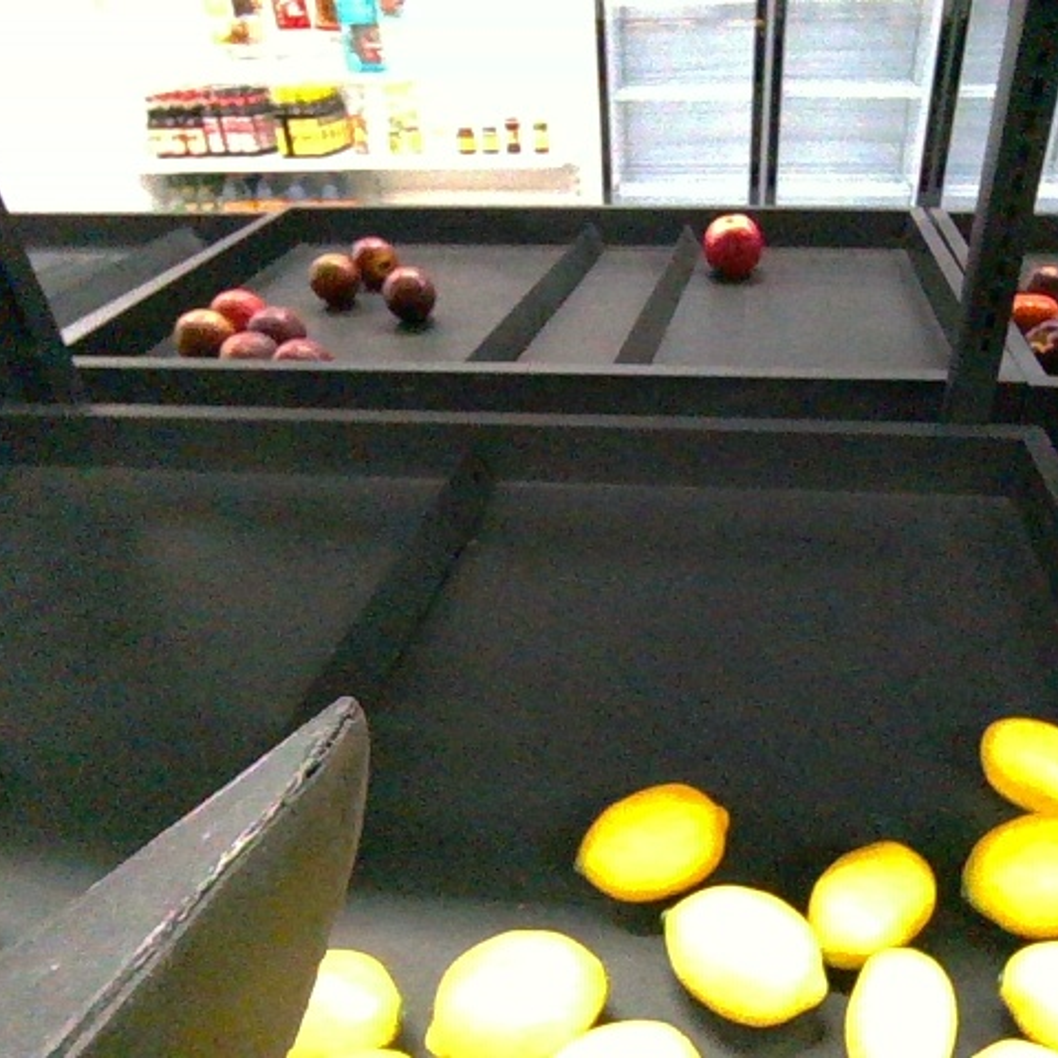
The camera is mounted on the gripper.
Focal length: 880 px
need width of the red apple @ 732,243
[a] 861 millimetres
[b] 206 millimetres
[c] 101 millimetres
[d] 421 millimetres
c
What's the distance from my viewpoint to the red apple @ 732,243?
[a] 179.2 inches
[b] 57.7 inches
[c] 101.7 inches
b
